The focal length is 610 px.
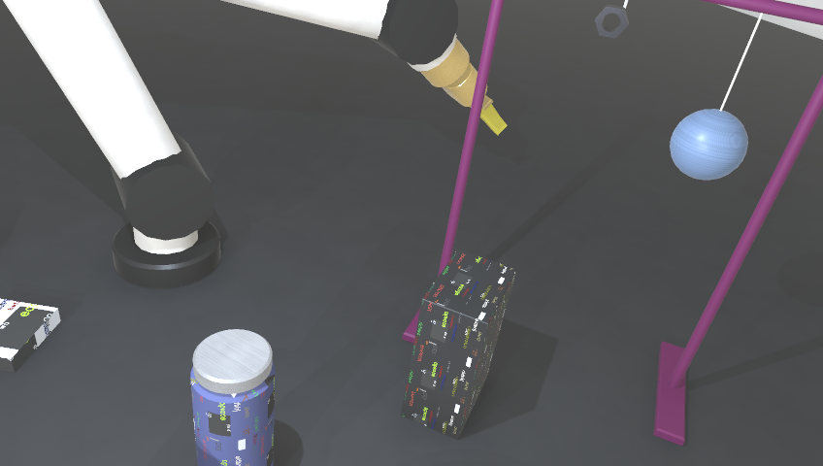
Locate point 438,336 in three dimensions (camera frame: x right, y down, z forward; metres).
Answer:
(0.025, 0.096, 0.568)

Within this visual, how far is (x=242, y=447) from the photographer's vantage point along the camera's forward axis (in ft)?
1.60

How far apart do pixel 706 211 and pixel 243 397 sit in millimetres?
982

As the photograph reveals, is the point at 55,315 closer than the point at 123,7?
Yes

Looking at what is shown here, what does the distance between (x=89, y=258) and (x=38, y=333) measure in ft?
0.52

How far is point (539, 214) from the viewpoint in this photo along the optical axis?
105.0 centimetres

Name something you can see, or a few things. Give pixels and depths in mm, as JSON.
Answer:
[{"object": "box", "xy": [455, 341], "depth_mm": 562}, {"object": "ball", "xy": [708, 144], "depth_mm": 550}]

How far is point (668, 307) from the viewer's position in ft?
2.85

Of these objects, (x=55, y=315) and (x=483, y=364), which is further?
(x=55, y=315)

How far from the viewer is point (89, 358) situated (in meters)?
0.65

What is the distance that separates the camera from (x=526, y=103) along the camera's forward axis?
1.53m

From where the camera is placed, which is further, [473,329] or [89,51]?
[89,51]

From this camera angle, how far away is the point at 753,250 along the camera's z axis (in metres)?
1.04

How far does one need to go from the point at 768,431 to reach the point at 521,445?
0.972 feet

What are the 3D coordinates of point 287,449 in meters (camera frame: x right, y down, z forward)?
(-0.118, 0.206, 0.585)

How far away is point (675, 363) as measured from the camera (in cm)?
74.9

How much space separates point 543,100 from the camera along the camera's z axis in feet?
5.14

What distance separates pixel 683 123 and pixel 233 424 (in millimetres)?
476
